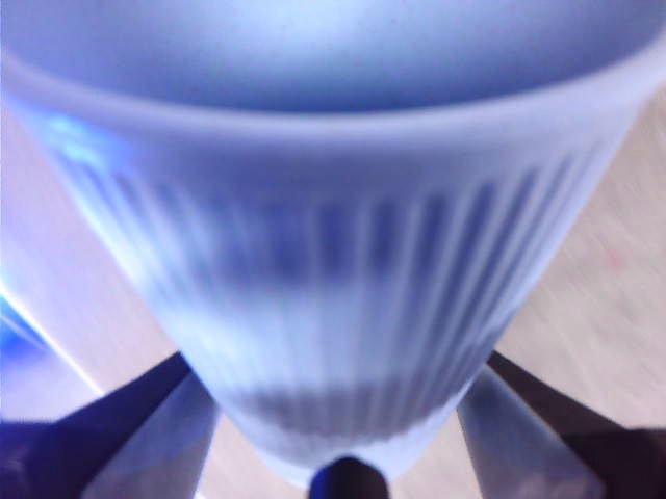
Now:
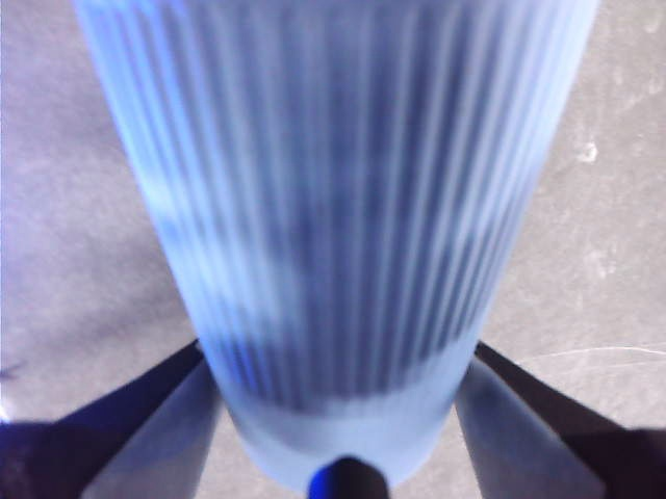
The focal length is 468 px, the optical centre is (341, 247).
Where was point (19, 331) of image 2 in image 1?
[1, 236]
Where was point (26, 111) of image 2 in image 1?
out of view
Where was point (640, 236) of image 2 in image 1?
out of view
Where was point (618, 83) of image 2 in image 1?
out of view
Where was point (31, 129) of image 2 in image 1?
out of view
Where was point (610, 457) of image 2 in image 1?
on the gripper
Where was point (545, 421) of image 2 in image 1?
on the gripper
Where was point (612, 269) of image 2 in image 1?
out of view
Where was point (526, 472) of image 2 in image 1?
on the gripper
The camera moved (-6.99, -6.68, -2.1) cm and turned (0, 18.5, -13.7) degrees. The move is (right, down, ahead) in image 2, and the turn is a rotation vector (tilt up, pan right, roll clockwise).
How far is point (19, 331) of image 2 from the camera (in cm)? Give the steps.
Match in image 1: (1, 236)
Lens distortion: small
With the camera's turn undone = (1, 236) rotated by (0, -18.5, 13.7) degrees = (-293, 98)
Shift in x = -293 - 19 = -312 px
Pixels from centre = -293 - 341 = -634 px
Depth = (focal length * move right - pixels from centre * move ahead) / shift = (468 * (-6.99) - (-634) * (-2.1)) / (-312) = (-3271.32 - 1331.4) / (-312) = -4602.72 / (-312) = 14.8 cm
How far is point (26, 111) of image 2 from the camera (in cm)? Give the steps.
Match in image 1: out of view, so can't triangulate
Depth by eye ≈ 13.0 cm
